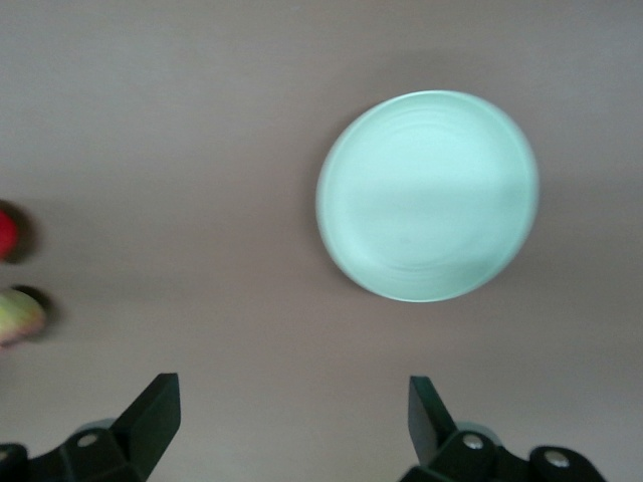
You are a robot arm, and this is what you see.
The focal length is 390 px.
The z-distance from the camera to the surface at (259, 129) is 41.3 cm.
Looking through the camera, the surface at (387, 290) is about 43.8 cm away.
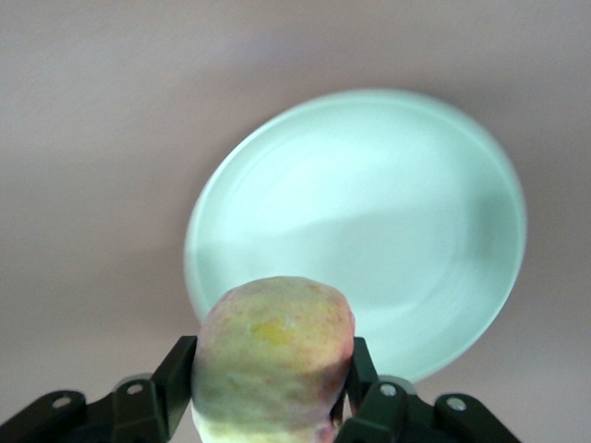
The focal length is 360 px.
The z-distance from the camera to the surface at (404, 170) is 23.8 cm.
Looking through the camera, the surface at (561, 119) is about 23.2 cm away.
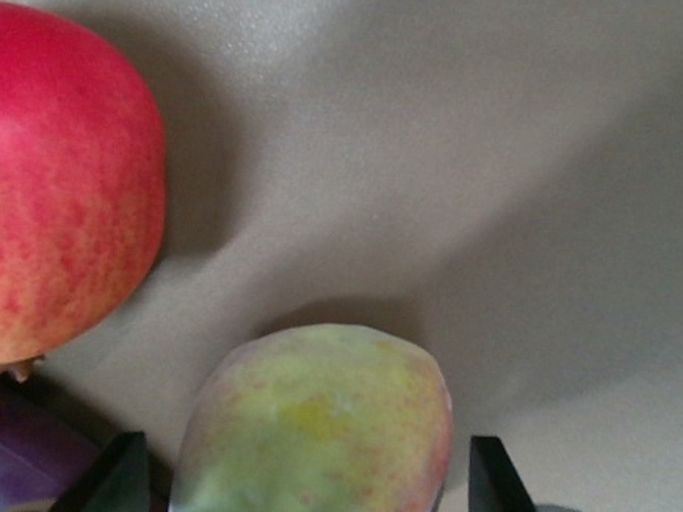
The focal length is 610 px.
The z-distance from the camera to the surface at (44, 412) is 19.2 cm.
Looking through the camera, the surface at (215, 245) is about 17.3 cm away.
